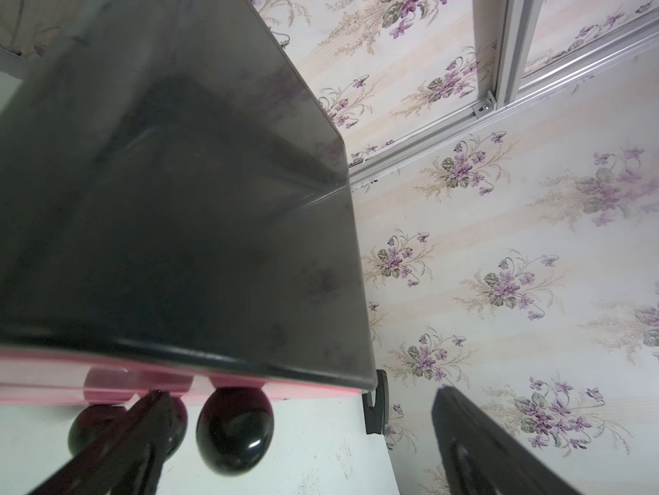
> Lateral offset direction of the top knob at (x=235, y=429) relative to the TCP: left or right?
From what I can see, left.
